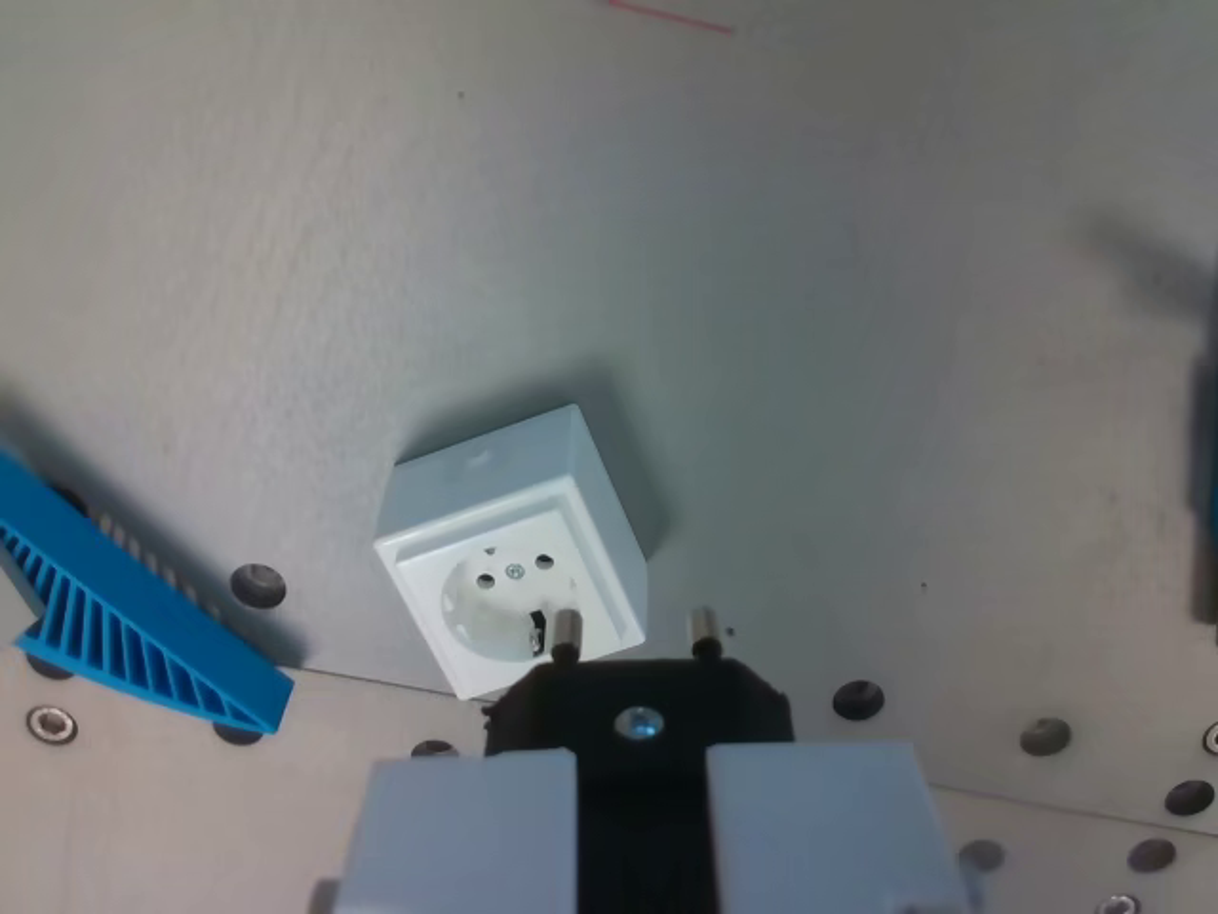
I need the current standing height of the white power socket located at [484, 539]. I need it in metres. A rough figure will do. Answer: I'd say 0.05 metres.
